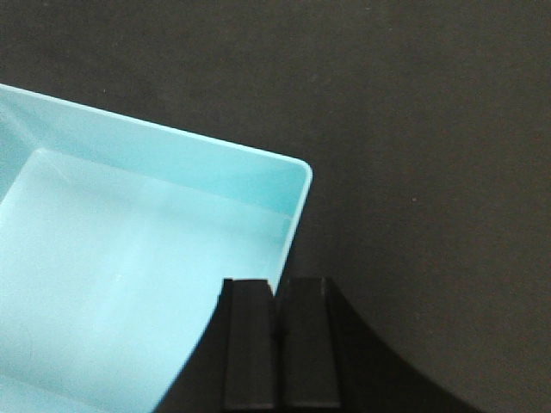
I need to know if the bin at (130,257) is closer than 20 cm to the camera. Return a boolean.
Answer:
false
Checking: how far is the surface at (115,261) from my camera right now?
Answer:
41.0 cm
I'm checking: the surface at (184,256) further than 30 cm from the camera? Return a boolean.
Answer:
true
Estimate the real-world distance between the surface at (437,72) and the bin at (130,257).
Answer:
39.9 cm
